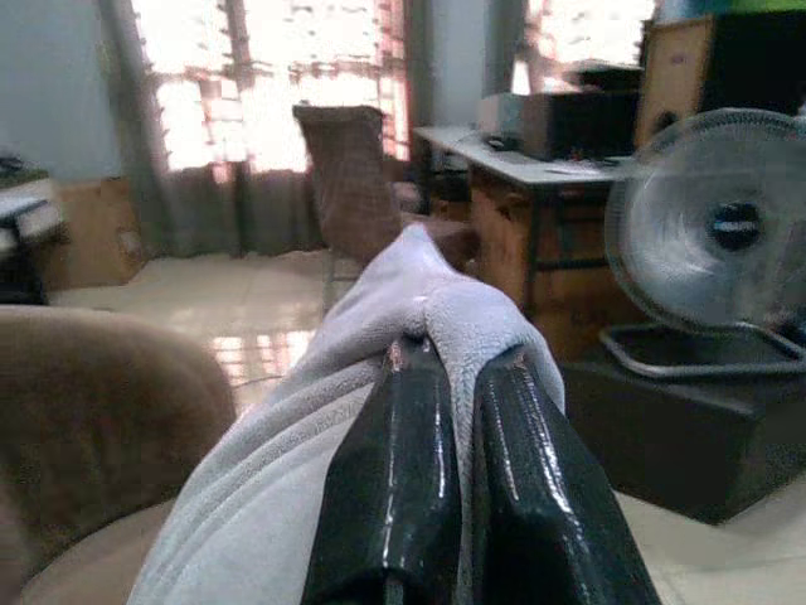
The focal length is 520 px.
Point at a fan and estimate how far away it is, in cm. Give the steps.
Position in the image: (707, 217)
Opposite edges: (703, 114), (703, 374)
Size in the image = 374 - 114 = 260 px
Real size ≈ 49.2 cm
Depth = focal length · real size / size in the image = 520 · 49.2 / 260 = 98.4 cm
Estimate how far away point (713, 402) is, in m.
0.927
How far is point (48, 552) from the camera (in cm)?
62.7
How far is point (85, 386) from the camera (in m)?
0.634
